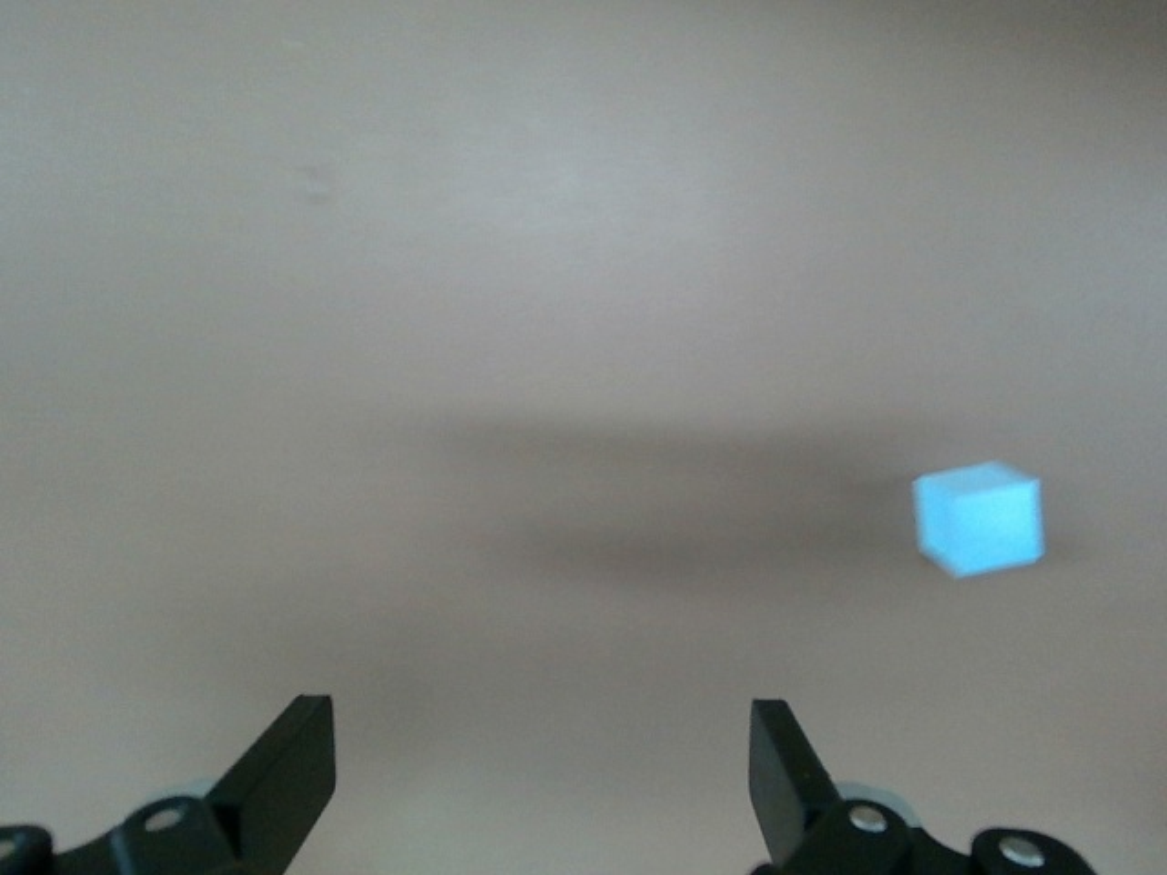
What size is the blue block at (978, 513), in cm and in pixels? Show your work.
Physical span ≈ 7.8 cm
Edge pixels: (970, 467), (990, 571)
Span in the image = √((990 - 970)² + (571 - 467)²) = 106 px
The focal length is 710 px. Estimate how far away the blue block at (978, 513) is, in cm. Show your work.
Distance = focal length × physical span / span in the image = 710 × 7.8 / 106 = 52.2 cm
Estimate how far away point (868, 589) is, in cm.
56.7
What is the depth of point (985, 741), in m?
0.598
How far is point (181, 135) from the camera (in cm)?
48.9
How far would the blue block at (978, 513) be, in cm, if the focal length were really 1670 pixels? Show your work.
Distance = focal length × physical span / span in the image = 1670 × 7.8 / 106 = 122.9 cm
